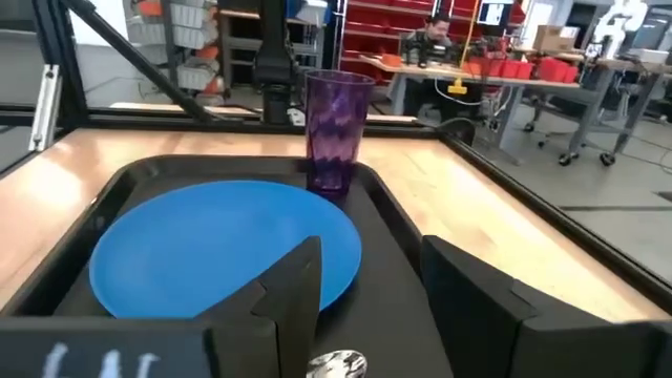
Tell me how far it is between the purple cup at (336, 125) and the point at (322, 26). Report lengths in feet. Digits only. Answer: 11.0
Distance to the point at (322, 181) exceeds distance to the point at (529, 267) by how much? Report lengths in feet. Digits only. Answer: 0.3
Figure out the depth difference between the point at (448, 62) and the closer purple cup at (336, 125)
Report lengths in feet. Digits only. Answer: 7.3
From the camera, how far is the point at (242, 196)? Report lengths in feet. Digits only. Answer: 1.3
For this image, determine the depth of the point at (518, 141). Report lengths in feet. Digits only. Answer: 11.2
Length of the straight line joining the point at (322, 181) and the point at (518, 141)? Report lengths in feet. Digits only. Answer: 11.5
